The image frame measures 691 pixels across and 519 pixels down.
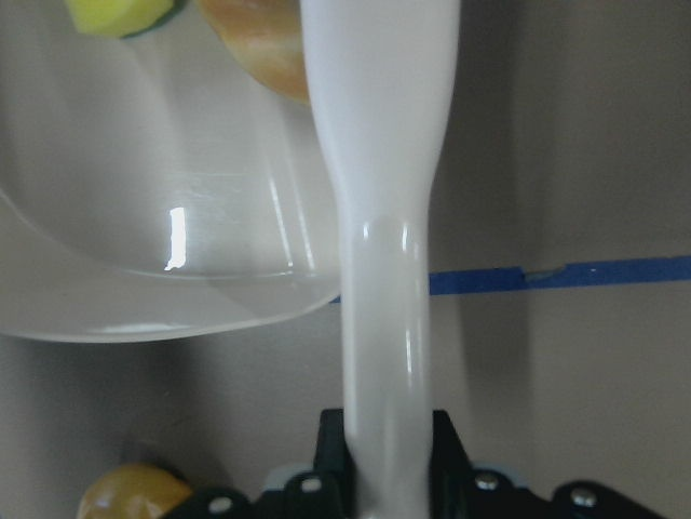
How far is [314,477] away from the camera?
0.11 metres

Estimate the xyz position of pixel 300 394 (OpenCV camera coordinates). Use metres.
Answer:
(-0.024, 0.064, 0.232)

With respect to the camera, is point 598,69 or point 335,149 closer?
point 335,149

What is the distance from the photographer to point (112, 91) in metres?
0.20

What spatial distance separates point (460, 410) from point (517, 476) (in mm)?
41

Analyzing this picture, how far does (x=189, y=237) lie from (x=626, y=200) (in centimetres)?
17.7

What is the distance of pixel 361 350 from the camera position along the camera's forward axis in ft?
0.42

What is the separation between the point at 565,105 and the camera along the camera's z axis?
184 mm

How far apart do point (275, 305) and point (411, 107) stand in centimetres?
11.4

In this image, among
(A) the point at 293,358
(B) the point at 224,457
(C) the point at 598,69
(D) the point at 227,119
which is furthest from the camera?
(B) the point at 224,457

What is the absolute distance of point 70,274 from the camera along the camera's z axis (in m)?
0.22

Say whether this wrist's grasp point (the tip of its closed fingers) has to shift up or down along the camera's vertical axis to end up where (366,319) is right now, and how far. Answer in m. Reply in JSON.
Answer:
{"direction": "up", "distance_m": 0.044}

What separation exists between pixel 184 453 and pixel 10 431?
3.95 inches

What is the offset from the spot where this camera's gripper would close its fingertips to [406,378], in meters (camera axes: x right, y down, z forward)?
(0.003, -0.028, -0.031)

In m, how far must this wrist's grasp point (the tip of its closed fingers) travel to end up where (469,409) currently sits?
0.07

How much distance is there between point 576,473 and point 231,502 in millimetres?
176

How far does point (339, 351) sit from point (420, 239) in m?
0.10

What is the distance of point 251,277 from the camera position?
0.22m

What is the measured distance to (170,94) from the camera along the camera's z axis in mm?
201

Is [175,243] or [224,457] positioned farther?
[224,457]

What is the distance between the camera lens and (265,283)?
8.49 inches

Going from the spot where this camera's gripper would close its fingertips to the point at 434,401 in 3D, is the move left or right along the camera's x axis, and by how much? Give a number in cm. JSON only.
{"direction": "right", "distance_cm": 2.6}

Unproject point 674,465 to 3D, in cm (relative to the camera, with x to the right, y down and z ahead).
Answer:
(13.8, 9.0, 21.3)

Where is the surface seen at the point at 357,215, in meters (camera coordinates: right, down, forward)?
(0.002, -0.011, 0.130)

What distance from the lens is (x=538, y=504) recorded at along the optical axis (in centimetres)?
11.0

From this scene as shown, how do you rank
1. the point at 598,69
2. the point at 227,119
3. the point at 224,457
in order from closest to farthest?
the point at 598,69 → the point at 227,119 → the point at 224,457

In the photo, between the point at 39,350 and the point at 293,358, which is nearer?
the point at 293,358
